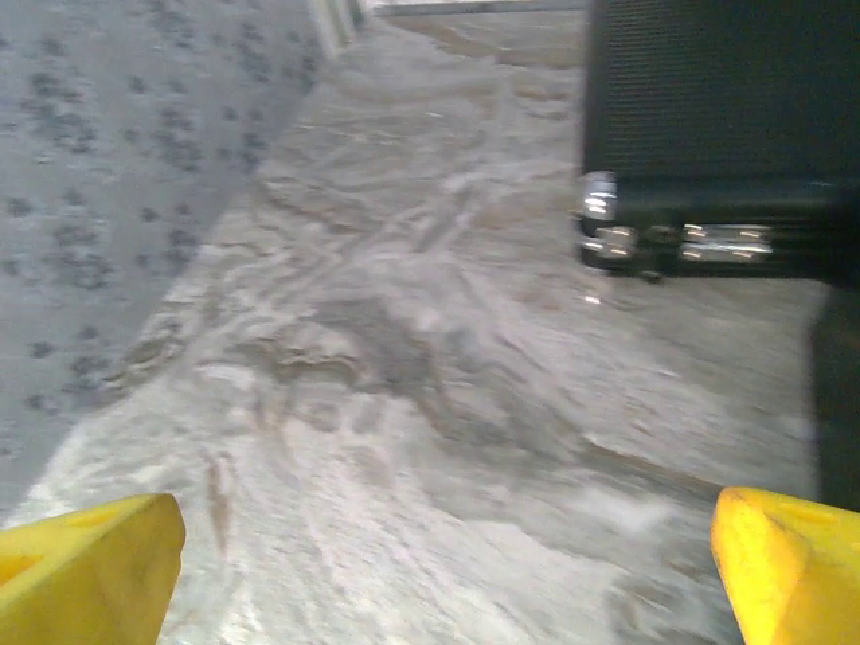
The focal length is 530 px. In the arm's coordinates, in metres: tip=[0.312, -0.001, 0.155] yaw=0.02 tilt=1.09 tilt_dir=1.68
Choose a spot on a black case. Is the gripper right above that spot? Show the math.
Black case: at (712, 121)
Spot straight below the gripper: (505, 623)
Gap right in the picture ≈ 0.112 m
Gap up in the picture ≈ 0.186 m
Picture right, in the arm's axes = (cos(yaw), sin(yaw)) = (cos(0.02), sin(0.02)) = (1.000, 0.020)
Picture up, in the arm's axes = (-sin(yaw), cos(yaw)) = (-0.020, 1.000)
Move = gap right × picture right + gap up × picture up = 0.112 × (1.000, 0.020) + 0.186 × (-0.020, 1.000) = (0.108, 0.188) m
Goal = tip + move = (0.312, -0.001) + (0.108, 0.188) = (0.420, 0.187) m
Distance to move = √(0.108² + 0.188²) = 0.217 m
Lined up (within 0.02 m)? 0.217 ≥ 0.02, so no
